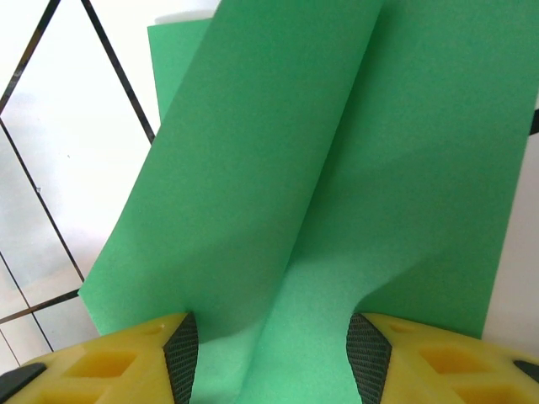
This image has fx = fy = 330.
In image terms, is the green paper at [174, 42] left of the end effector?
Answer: Yes
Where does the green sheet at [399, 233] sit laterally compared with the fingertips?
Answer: Right: 2.8 cm
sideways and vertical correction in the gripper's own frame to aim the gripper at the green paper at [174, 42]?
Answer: Left: 2.9 cm; up: 7.2 cm
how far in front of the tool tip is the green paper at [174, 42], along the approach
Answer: 3.7 cm
